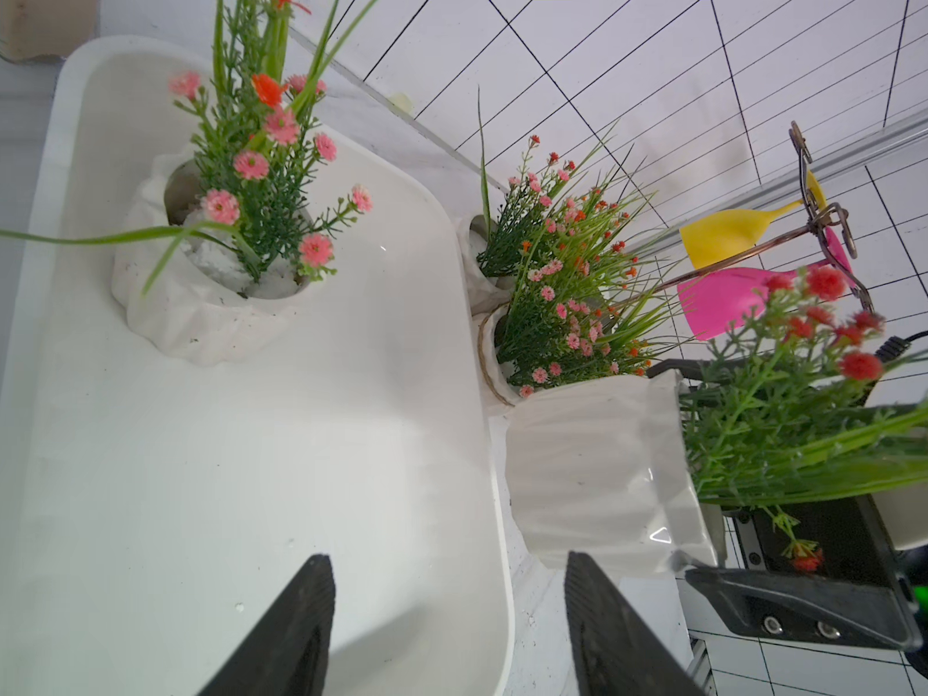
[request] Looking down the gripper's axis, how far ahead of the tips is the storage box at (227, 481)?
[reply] Around 10.4 centimetres
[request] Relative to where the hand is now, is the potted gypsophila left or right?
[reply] Right
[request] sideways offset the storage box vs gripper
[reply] Left 12.2 centimetres
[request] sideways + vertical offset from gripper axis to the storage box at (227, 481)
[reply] Left 12.2 centimetres, down 7.6 centimetres
